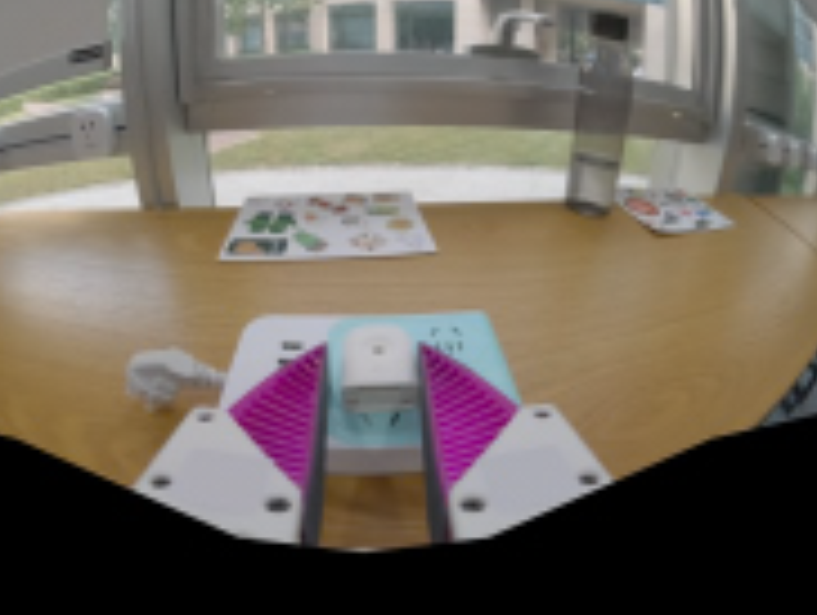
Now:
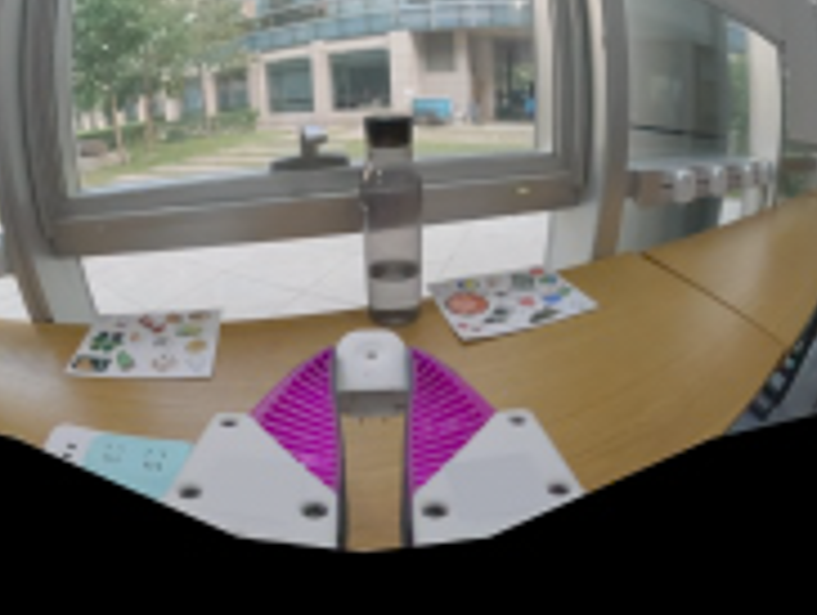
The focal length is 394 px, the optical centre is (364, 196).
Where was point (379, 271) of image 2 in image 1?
[584, 165]
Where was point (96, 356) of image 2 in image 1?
[263, 238]
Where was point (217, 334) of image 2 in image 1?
[419, 214]
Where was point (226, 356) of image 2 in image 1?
[442, 234]
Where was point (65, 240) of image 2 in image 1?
[205, 110]
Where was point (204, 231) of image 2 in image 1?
[396, 105]
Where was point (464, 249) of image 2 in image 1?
hidden
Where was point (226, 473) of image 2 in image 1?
on the gripper
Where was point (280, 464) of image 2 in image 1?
on the gripper
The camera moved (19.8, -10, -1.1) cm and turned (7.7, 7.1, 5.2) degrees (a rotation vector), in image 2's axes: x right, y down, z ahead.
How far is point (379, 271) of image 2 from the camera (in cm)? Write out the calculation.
In image 1: (584, 165)
Lens distortion: too large to triangulate
Depth by eye ≈ 46.8 cm
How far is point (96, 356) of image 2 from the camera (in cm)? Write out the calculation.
In image 1: (263, 238)
Lens distortion: too large to triangulate
Depth by eye ≈ 38.4 cm
